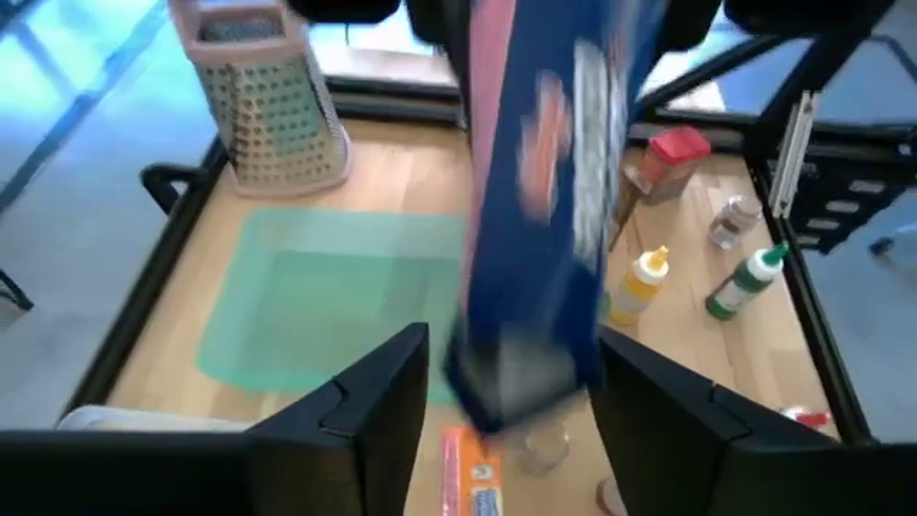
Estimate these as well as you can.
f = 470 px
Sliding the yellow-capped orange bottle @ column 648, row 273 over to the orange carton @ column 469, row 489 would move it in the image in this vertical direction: down.
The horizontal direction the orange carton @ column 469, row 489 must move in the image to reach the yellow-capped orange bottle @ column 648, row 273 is right.
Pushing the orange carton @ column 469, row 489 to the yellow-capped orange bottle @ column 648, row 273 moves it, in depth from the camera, farther
